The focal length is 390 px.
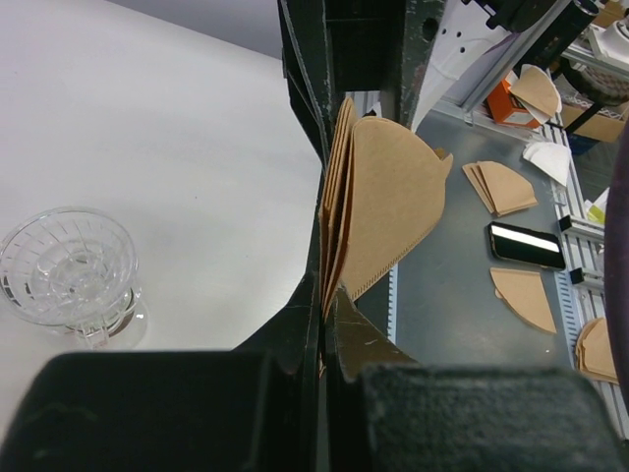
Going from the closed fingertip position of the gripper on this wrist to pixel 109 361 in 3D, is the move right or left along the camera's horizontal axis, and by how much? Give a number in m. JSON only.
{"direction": "left", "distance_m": 0.020}

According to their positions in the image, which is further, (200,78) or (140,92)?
(200,78)

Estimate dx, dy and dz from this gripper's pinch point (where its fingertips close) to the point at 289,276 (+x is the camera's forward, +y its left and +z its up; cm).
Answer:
(44.9, 4.8, -4.3)

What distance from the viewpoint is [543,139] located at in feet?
3.131

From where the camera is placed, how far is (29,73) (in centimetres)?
62.3

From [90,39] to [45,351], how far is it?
1.814ft

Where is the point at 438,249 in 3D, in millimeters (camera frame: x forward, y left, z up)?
(702, -218, -23)

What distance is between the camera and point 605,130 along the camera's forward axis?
217.0 cm

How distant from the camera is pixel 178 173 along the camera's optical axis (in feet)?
2.034

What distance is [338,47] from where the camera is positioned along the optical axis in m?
0.209

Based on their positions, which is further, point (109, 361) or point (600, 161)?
point (600, 161)

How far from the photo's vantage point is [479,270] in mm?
706

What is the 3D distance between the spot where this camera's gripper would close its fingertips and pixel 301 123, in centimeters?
12.2

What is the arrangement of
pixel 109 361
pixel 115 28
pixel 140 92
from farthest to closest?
1. pixel 115 28
2. pixel 140 92
3. pixel 109 361

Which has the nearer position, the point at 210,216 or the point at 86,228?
the point at 86,228

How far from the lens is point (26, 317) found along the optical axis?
29.0 centimetres

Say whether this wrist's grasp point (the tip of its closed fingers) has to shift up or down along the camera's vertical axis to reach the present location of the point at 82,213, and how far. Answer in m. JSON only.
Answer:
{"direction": "up", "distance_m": 0.039}

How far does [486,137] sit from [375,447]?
3.196 feet

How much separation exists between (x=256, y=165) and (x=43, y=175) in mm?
316

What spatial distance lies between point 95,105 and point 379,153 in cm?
65.1

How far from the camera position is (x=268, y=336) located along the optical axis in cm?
8.7

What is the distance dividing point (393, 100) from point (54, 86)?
2.187 ft

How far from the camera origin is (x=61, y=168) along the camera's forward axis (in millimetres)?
566

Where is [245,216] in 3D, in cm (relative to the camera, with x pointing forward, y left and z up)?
(62.1, 12.0, 3.2)

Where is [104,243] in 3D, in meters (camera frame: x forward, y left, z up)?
(0.348, 0.196, -0.006)

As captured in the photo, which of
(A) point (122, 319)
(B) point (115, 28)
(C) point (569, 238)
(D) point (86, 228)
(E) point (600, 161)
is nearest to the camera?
(D) point (86, 228)

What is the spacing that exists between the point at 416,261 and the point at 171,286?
403 mm
